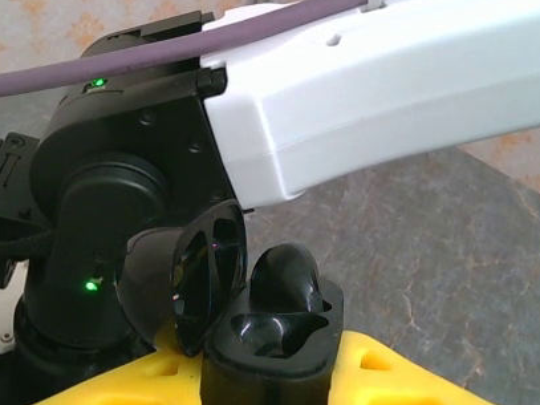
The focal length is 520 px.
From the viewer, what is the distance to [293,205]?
576 millimetres

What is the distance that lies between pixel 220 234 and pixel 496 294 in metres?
0.51

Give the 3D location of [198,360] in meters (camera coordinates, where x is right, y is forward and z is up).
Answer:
(-0.011, 0.079, -0.023)

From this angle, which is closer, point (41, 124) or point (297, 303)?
point (297, 303)

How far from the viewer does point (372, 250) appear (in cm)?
54.8

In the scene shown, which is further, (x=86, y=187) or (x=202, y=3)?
(x=202, y=3)

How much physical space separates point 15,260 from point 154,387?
15.5 cm

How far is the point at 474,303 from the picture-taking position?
522 millimetres

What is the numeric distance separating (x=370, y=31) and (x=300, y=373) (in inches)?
4.59

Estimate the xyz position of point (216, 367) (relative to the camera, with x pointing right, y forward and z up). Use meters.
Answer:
(-0.007, 0.074, -0.023)

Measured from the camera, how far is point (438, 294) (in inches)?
20.51

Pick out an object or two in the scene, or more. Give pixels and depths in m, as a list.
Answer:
- charging case (268, 367): 0.073 m

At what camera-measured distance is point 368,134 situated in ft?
0.56

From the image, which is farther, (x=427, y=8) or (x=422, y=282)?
(x=422, y=282)

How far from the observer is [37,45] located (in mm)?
668

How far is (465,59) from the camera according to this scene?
158mm

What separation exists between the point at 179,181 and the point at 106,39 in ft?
0.24

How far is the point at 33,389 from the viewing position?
24.7 cm
